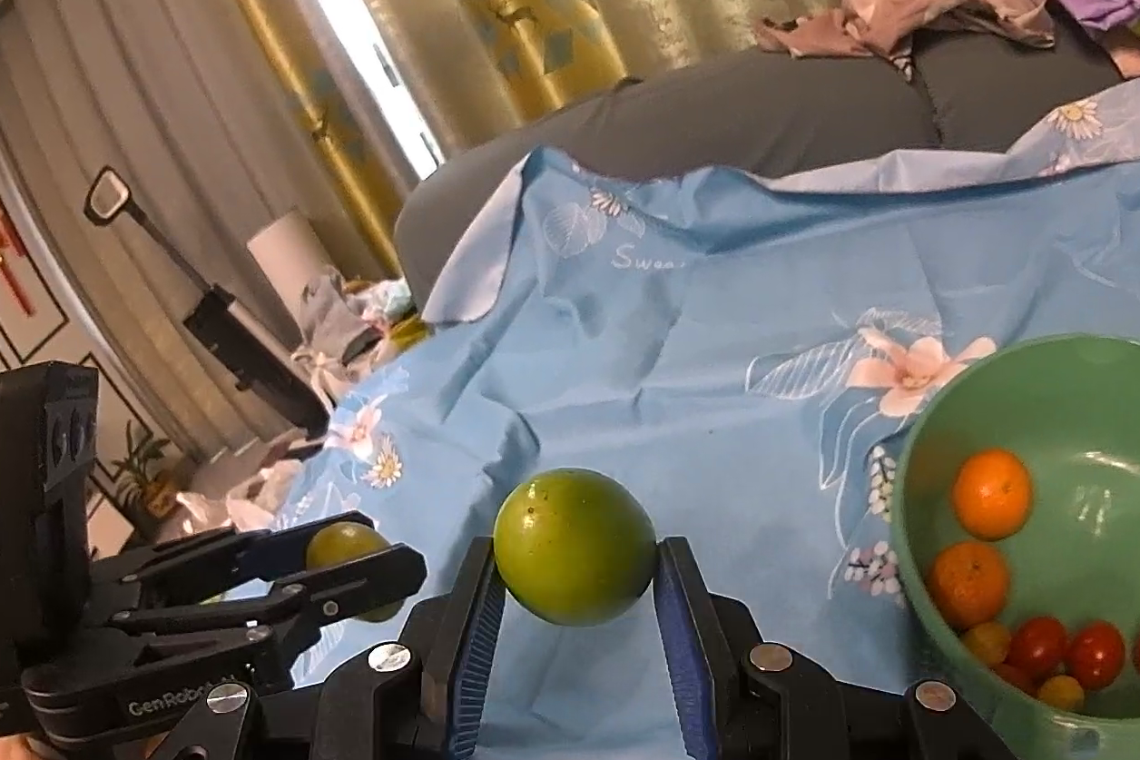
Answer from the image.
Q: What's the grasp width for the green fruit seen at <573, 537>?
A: Approximately 33 millimetres.
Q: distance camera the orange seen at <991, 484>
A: Approximately 220 millimetres.
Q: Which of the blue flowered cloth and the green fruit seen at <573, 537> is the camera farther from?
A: The blue flowered cloth.
